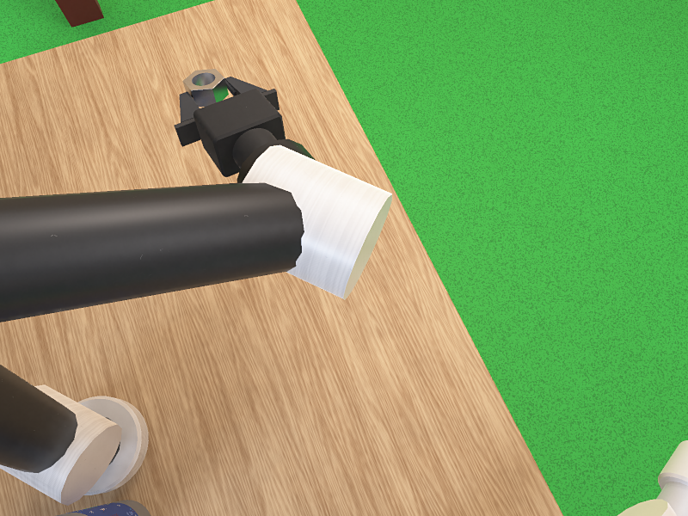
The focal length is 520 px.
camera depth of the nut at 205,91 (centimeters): 53.3
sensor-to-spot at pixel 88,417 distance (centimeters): 56.7
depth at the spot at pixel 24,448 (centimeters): 46.2
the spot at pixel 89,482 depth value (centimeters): 58.1
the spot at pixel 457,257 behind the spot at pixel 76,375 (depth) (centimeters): 84.9
